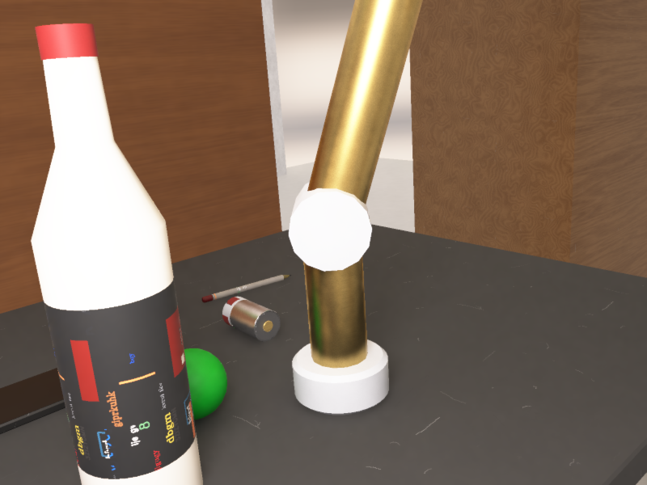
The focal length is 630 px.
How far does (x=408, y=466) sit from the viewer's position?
43.5 cm

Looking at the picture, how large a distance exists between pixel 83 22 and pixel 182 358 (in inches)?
29.08

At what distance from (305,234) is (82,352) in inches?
6.99

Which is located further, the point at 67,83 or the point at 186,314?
the point at 186,314

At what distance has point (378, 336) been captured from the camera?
2.098 ft

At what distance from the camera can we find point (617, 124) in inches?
58.10

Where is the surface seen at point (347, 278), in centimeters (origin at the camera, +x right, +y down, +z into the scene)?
(1.8, 2.8, 48.8)

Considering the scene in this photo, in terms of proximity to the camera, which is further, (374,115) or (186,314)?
(186,314)

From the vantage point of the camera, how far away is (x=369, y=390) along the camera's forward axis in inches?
19.71

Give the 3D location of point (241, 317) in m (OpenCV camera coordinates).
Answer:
(-0.085, 0.077, 0.651)

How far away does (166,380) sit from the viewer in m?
0.380

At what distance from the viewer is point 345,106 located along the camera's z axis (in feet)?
1.480

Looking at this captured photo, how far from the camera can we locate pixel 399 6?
16.93 inches

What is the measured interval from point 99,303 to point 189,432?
0.367ft

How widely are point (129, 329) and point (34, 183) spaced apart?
0.680 meters

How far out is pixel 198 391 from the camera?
0.486 meters

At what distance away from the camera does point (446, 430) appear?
1.555 feet

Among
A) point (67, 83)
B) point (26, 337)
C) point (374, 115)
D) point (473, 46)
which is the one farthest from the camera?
point (473, 46)

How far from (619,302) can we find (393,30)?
16.62 inches

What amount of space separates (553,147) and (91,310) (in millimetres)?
1243

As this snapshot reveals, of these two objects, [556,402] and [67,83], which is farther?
[556,402]

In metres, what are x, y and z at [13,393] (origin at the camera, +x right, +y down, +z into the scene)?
(-0.276, 0.134, 0.560)

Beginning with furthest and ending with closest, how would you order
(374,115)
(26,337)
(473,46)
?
(473,46) → (26,337) → (374,115)
